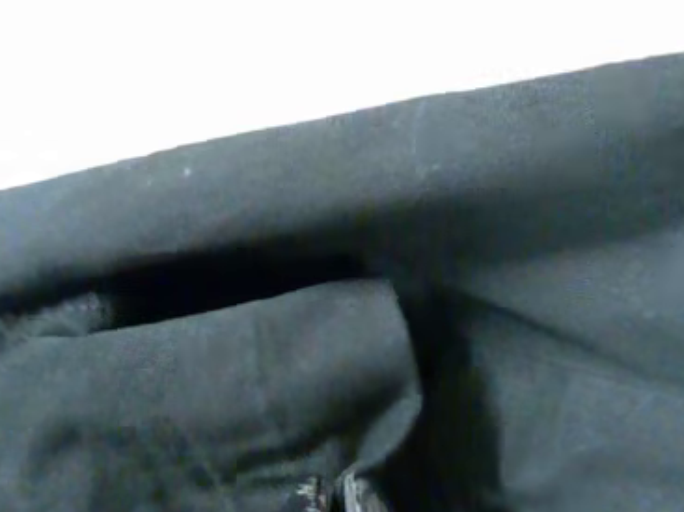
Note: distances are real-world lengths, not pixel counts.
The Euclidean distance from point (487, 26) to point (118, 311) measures 118 millimetres.
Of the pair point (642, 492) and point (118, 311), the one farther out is point (118, 311).
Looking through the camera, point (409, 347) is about 126 millimetres away.
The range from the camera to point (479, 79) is 144 millimetres.
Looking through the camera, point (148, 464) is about 145 millimetres away.
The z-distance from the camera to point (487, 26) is 146 millimetres.
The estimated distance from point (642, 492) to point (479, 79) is 96 millimetres.
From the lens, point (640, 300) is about 117 millimetres away.
